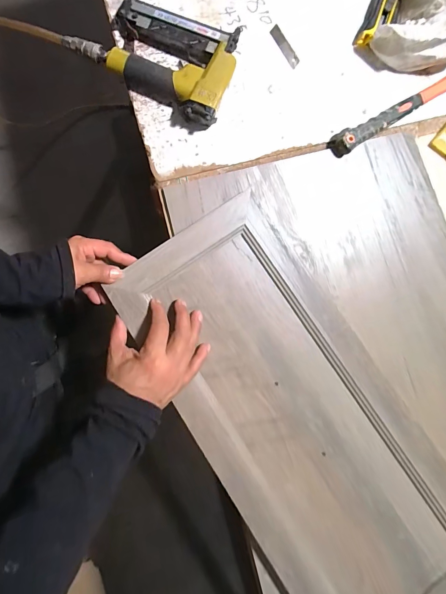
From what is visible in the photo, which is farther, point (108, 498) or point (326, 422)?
point (326, 422)

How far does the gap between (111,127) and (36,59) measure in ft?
1.303

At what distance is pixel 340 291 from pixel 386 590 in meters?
0.330

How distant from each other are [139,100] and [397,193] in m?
0.388

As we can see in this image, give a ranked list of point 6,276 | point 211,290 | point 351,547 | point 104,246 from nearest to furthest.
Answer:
1. point 6,276
2. point 104,246
3. point 211,290
4. point 351,547

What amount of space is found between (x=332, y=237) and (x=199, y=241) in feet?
0.599

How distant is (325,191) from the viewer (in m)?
0.469

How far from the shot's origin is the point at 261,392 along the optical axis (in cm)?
46.1

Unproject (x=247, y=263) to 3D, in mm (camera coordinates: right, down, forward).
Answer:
(29, -54, 446)

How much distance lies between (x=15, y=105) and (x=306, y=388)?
144.0cm

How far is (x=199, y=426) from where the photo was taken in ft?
1.471

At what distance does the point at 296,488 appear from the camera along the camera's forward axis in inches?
18.64

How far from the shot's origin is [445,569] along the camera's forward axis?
0.506m

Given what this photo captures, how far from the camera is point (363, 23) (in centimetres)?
44.8

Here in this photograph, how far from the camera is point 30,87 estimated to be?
3.501 feet

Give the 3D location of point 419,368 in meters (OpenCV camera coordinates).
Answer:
(0.236, 0.071, 0.490)

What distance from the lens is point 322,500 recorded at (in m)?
0.482

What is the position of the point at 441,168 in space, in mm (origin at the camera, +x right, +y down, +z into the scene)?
(306, -195, 491)

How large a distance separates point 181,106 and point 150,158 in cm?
8.3

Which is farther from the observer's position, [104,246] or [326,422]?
[326,422]

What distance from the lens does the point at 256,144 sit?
0.448m

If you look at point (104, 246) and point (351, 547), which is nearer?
point (104, 246)

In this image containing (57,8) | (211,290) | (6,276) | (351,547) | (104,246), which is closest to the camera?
(6,276)
